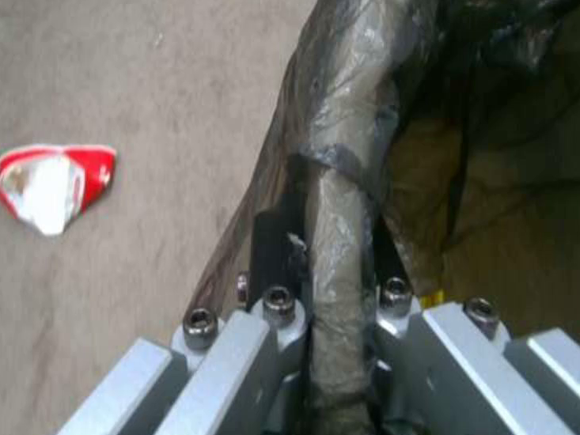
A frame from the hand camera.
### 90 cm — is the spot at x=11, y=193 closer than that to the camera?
Yes

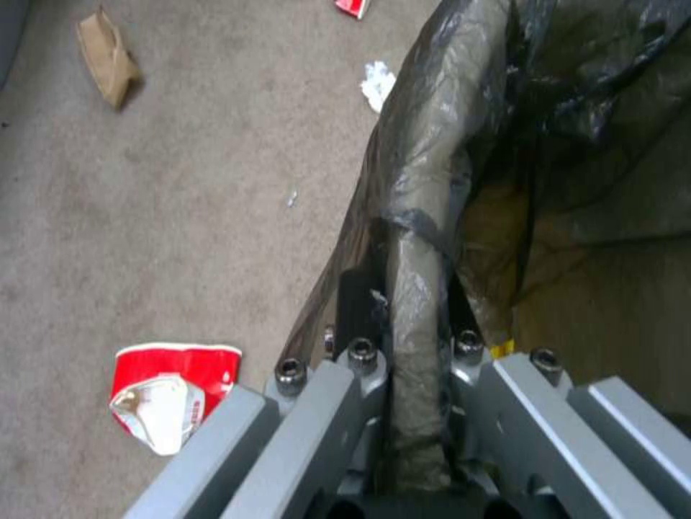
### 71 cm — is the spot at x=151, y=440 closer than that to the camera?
Yes

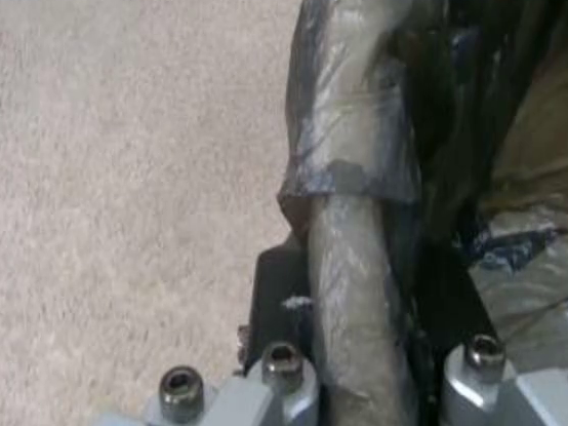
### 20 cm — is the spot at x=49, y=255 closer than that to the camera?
No

